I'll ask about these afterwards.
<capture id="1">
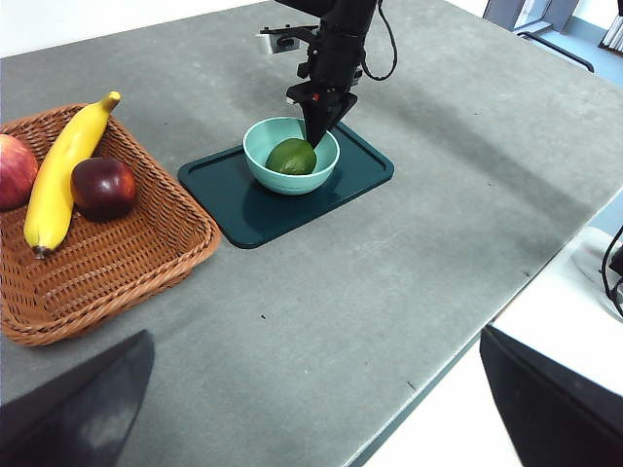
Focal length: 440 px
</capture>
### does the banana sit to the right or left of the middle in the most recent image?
left

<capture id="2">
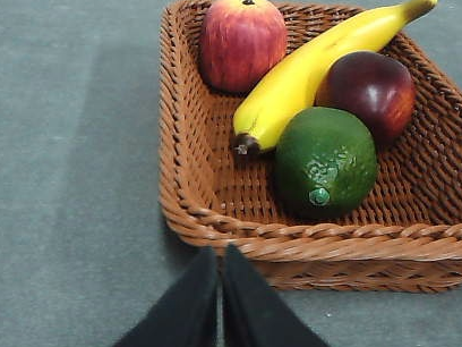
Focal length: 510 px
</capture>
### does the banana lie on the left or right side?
right

